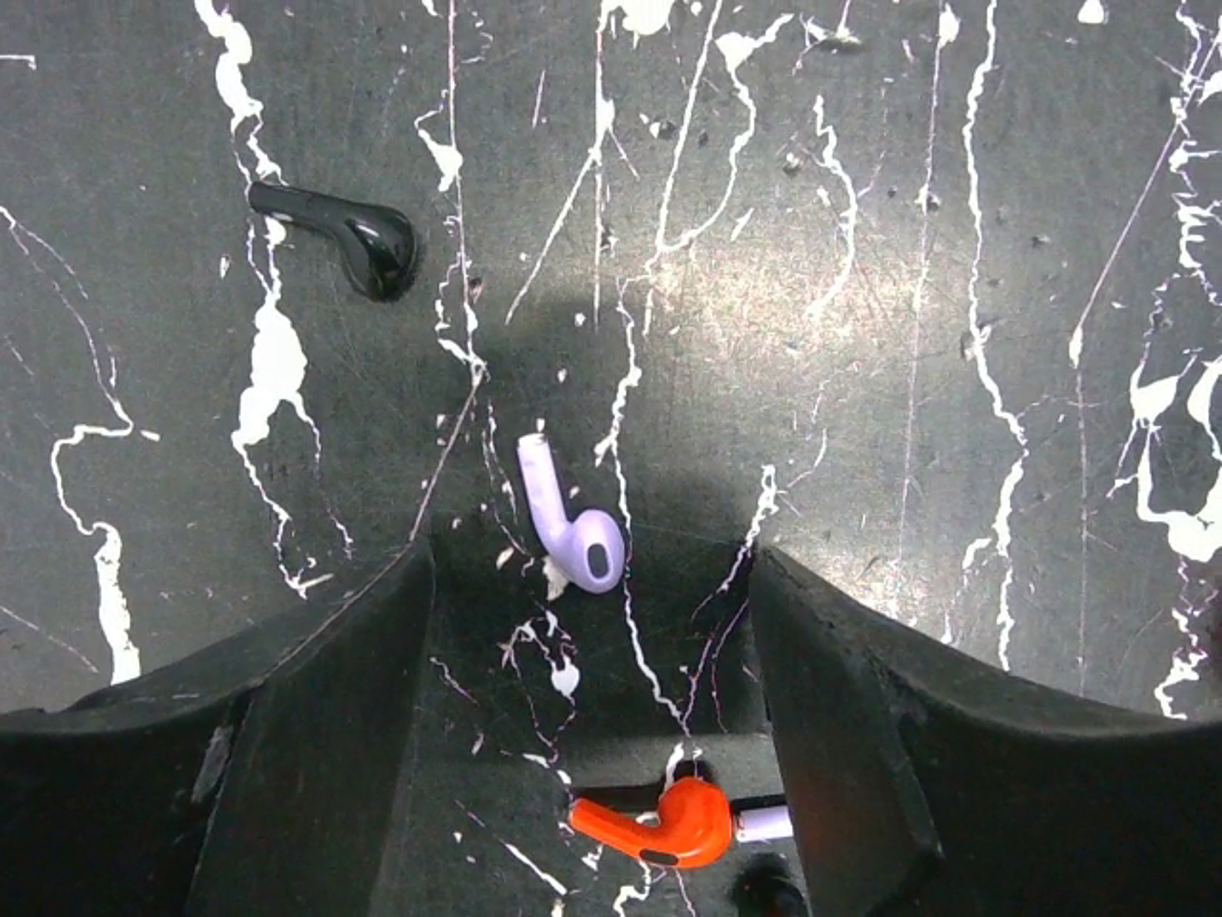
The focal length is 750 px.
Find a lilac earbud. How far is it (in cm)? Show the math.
Location: (583, 545)
Edges: (517, 457), (616, 581)
Apparent size = sqrt((616 - 517)^2 + (581 - 457)^2) = 159 px
True size: about 3.0 cm
Distance = focal length * true size / apparent size = 750 * 3.0 / 159 = 14.2 cm
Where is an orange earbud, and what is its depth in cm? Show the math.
Location: (694, 831)
Edges: (569, 822), (732, 822)
Apparent size = 732 - 569 = 163 px
True size: about 3.3 cm
Distance = focal length * true size / apparent size = 750 * 3.3 / 163 = 15.2 cm
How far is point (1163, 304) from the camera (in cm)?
14.5
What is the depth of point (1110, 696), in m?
0.16
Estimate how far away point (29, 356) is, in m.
0.14
